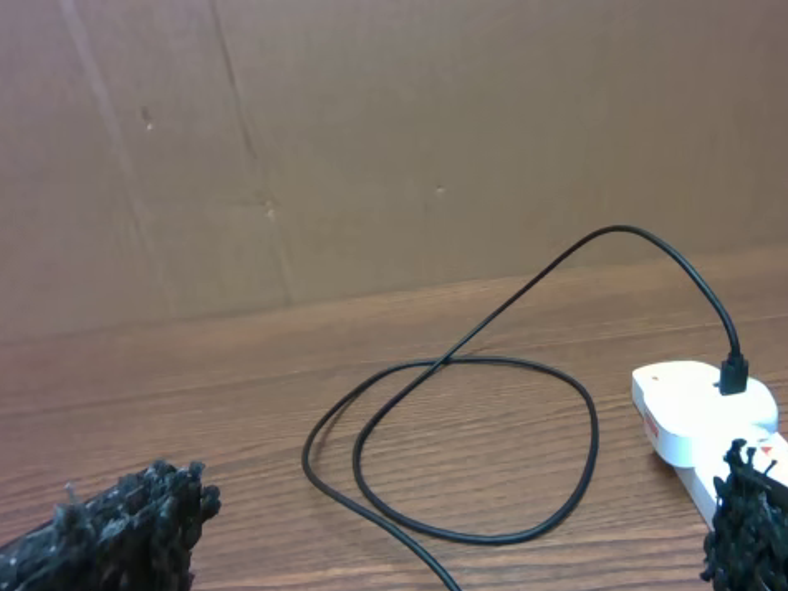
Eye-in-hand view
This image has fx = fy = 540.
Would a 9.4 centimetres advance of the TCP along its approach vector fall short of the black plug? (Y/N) Y
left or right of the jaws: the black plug right
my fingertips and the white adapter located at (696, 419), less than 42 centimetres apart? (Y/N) Y
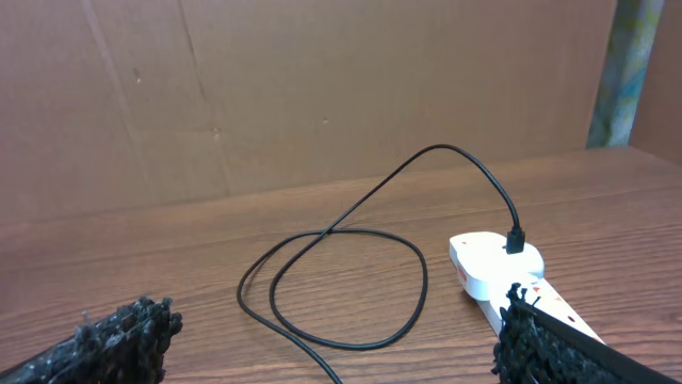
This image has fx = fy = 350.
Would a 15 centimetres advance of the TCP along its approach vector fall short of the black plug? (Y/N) Y
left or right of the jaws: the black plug right
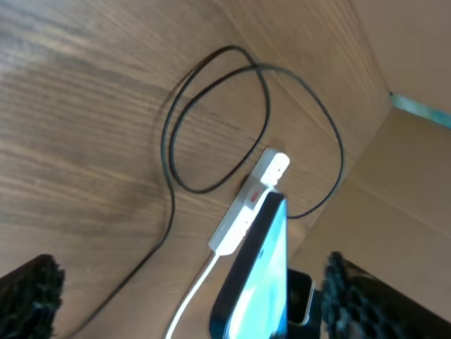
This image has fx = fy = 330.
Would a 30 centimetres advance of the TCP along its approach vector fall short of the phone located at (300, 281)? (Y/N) N
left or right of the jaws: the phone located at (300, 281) right
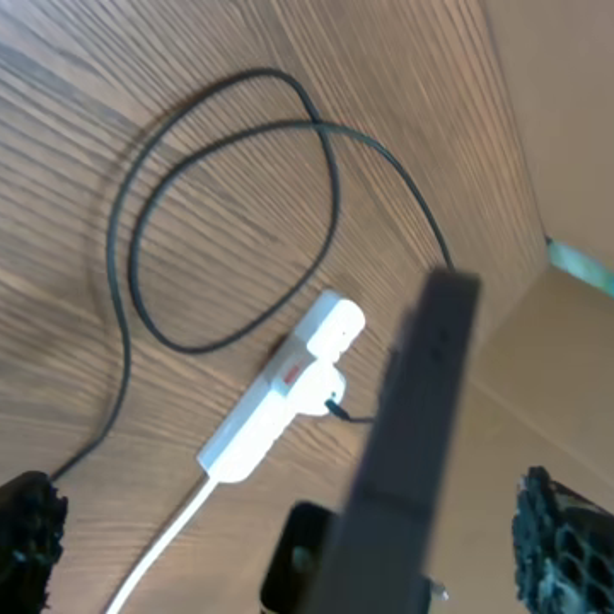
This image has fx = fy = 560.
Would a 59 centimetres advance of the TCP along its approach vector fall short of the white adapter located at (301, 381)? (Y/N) N
